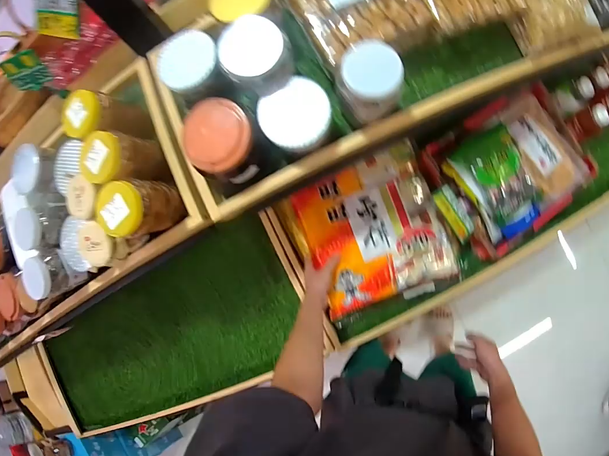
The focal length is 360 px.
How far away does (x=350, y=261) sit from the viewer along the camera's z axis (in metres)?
0.797

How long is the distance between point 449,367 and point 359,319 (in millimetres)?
266

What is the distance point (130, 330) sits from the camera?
39.32 inches

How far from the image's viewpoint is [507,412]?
0.438 metres

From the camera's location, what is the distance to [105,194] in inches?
16.20

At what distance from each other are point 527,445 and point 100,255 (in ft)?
2.185

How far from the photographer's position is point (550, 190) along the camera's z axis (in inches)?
27.62

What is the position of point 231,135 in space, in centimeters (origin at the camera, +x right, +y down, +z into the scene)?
(-9.4, -11.5, 43.4)

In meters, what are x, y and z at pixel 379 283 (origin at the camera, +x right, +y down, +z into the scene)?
(0.168, 0.127, 0.791)

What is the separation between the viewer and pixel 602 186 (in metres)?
0.780

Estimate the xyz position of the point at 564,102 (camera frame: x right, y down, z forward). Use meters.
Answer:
(0.679, -0.340, 0.716)

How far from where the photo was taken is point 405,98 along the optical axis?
1.708 ft

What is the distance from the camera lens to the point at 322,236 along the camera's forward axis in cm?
80.6

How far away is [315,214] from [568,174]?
62.1 centimetres

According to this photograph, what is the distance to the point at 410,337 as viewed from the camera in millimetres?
1441
